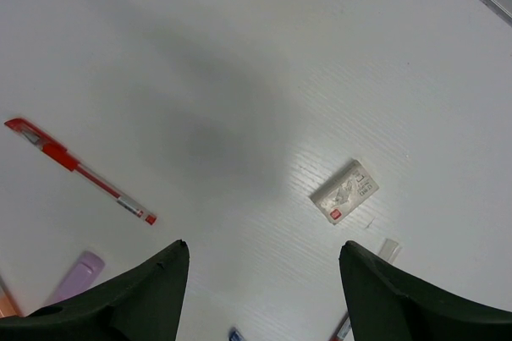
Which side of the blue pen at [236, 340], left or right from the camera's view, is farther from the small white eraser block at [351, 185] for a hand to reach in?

left

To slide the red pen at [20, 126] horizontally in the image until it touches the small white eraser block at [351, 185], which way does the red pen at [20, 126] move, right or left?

right

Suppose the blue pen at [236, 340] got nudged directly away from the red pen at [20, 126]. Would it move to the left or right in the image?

right

